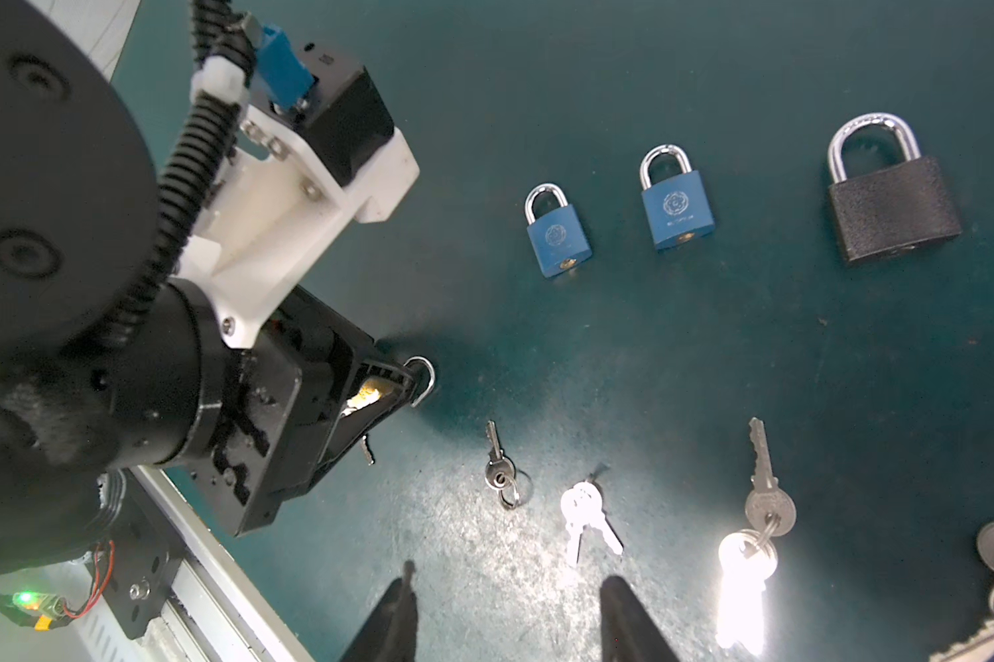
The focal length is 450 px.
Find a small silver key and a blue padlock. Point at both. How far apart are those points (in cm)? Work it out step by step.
Small silver key: pixel (770, 501), depth ≈ 16.7 cm
Blue padlock: pixel (677, 205), depth ≈ 18.8 cm
Gap in the image plane ≈ 11.3 cm
Depth gap = 18.8 - 16.7 = 2.1 cm
Distance = √(gap in the image plane² + depth gap²) = √(11.3² + 2.1²) = 11.5 cm
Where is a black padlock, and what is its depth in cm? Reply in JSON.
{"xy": [893, 208], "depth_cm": 15.5}
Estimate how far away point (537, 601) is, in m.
0.200
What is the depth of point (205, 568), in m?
0.297
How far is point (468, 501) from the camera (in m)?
0.221
